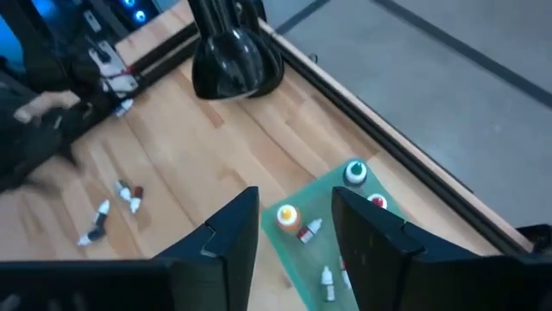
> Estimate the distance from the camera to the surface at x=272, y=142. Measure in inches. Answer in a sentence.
The surface at x=272, y=142 sits about 21 inches away.
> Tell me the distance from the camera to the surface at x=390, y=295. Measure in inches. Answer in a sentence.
It's about 3 inches away.
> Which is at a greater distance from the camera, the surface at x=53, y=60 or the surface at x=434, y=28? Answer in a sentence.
My answer is the surface at x=434, y=28.
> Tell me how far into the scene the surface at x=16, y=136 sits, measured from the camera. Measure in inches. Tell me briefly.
15 inches.
